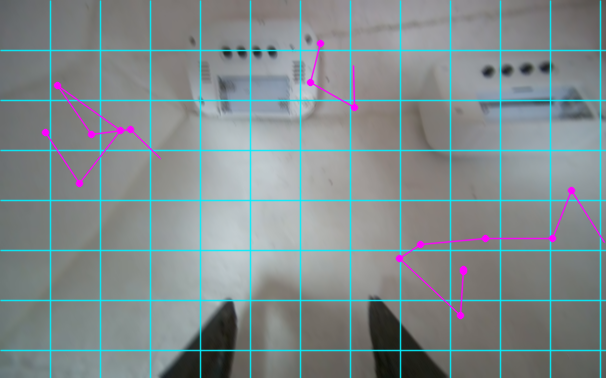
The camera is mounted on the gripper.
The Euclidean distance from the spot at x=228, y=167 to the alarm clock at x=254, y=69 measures 7.2 centimetres.
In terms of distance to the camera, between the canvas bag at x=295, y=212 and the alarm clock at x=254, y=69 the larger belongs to the alarm clock.
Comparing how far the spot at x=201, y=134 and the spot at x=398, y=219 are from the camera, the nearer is the spot at x=398, y=219.
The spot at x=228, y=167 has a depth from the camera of 16.0 centimetres.
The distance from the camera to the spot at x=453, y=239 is 12.2 centimetres.
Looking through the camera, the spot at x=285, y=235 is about 12.9 centimetres away.
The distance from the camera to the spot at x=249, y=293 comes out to 11.1 centimetres.
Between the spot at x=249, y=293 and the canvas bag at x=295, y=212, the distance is 5.1 centimetres.
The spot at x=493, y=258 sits 11.5 centimetres from the camera.
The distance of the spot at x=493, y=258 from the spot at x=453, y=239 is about 1.9 centimetres.
